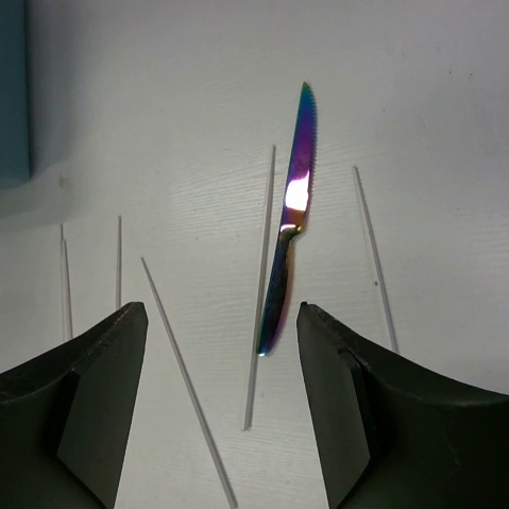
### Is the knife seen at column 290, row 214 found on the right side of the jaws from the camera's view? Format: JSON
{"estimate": true}

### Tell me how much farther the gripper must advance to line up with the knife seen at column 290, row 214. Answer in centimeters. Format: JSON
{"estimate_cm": 15.5}

